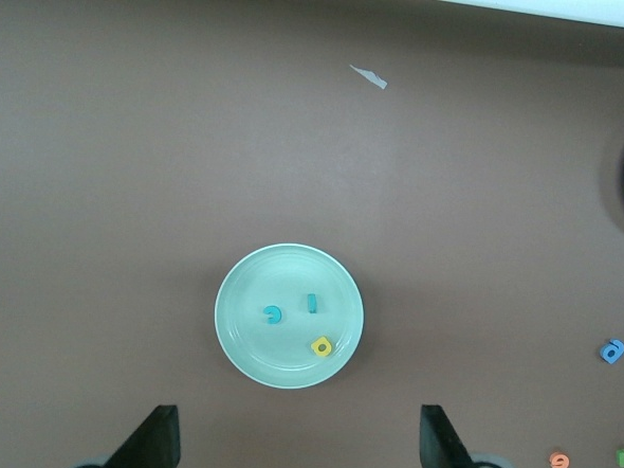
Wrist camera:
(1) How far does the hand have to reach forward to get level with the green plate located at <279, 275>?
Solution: About 39.3 centimetres.
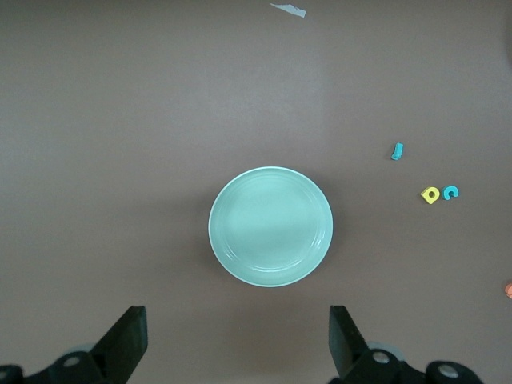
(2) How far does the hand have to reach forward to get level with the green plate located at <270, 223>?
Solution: About 34.5 centimetres.
